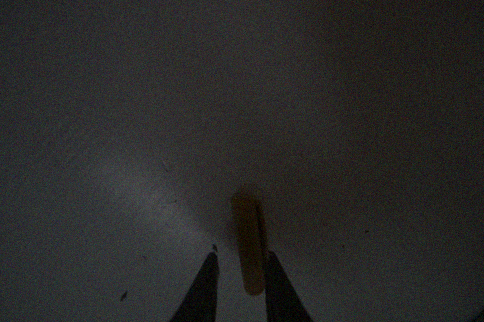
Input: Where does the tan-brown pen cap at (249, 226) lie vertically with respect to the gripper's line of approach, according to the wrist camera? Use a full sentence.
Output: The end-effector-frame vertical offset from the gripper line to the tan-brown pen cap at (249, 226) comes out to 12 millimeters up.
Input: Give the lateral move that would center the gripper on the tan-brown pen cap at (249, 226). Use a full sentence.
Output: Seen from the wrist camera, the tan-brown pen cap at (249, 226) is offset from the fingertips by 6 millimeters right.
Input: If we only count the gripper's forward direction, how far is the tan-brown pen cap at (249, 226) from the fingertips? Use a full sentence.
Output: The forward offset of the tan-brown pen cap at (249, 226) from the gripper's fingertips along the gripper's axis is 11 millimeters.
